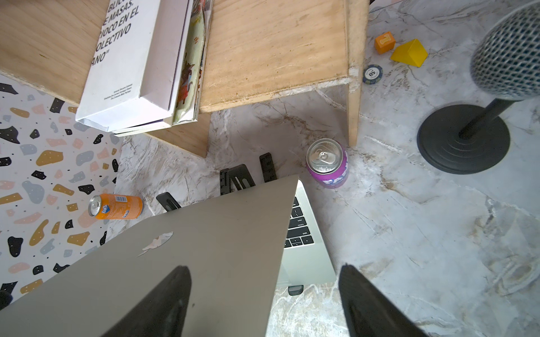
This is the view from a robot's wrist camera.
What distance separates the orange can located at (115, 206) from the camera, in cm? It's about 51.7 cm away.
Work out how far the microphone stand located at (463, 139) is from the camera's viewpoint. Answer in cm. Close to 30.2 cm.
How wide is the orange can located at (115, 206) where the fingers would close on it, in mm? Around 66 mm across.
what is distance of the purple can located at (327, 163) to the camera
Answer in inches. I'd say 11.2 in.
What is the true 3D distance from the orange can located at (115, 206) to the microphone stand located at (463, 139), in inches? My estimate is 30.4 in.
